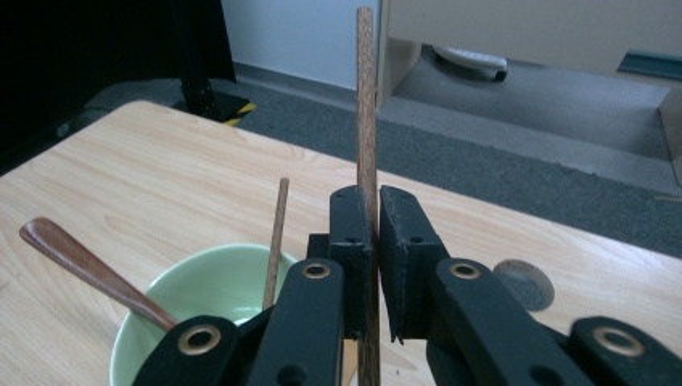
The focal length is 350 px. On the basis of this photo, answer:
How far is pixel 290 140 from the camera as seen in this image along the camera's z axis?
1424 millimetres

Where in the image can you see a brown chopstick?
(365,103)

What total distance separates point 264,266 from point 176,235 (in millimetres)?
139

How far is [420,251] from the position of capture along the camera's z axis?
7.5 centimetres

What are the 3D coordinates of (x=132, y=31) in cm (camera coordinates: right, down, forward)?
(-76.6, -59.7, 128.2)

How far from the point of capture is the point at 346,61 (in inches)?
58.51

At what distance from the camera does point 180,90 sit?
1.65m

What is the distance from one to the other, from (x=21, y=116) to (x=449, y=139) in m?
1.49

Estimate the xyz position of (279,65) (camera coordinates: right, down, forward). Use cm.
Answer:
(-28.9, -60.8, 166.1)

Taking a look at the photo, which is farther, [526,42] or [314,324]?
[526,42]

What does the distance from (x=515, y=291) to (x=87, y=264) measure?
0.31 metres

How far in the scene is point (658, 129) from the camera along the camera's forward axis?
1444 millimetres

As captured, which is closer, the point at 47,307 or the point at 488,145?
the point at 47,307

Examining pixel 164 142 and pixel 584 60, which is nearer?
pixel 164 142

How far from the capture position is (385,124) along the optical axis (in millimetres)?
1489

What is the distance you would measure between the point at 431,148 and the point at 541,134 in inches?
18.80

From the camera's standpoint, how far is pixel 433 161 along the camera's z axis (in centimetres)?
131.5

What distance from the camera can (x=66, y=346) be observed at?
261 millimetres
